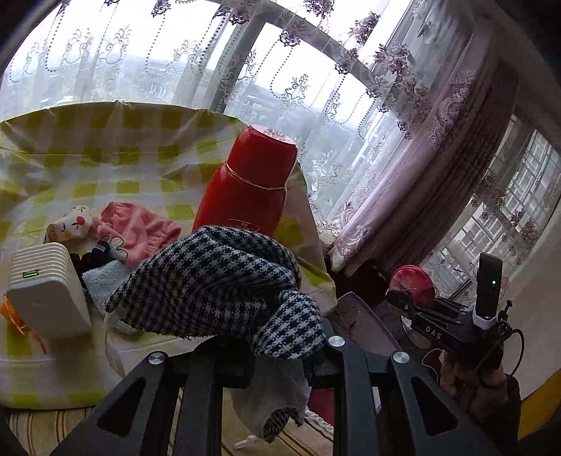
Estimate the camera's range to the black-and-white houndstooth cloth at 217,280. approx. 7.7cm
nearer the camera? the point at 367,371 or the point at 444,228 the point at 367,371
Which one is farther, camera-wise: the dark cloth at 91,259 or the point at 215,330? the dark cloth at 91,259
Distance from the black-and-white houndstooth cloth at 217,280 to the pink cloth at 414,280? approx. 24.3cm
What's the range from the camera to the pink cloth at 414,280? approx. 22.4cm
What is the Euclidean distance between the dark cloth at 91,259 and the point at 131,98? approx. 50.2cm
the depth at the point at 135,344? approx. 20.8cm
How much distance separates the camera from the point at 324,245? approx. 148.1cm
